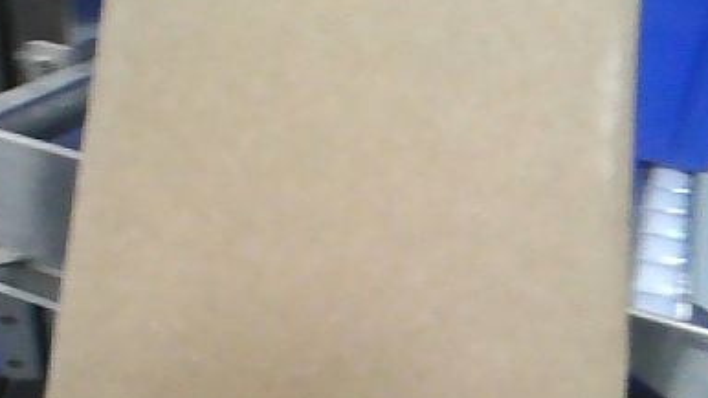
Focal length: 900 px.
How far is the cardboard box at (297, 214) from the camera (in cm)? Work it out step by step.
Actual span ≈ 4.9 cm
Opposite edges: (74, 205), (629, 229)
Span in pixels = √((629 - 74)² + (229 - 205)²) = 556 px
Distance from the camera = focal length × actual span / span in pixels = 900 × 4.9 / 556 = 7.9 cm
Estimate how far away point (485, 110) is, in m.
0.08
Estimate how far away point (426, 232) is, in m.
0.08
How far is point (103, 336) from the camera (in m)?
0.08
